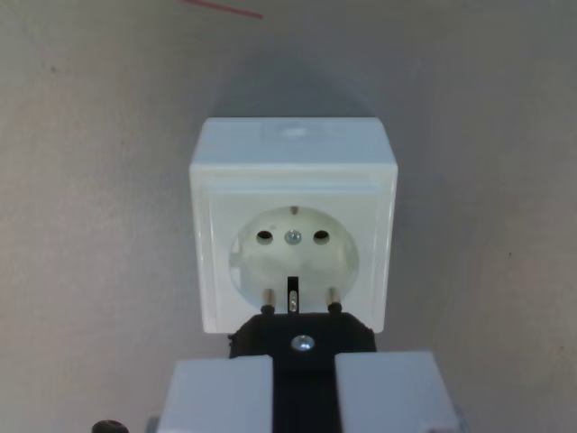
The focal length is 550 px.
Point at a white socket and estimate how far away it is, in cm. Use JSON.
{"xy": [307, 182], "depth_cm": 15.8}
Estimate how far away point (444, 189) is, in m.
0.213
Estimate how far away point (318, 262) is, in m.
0.187
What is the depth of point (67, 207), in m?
0.215
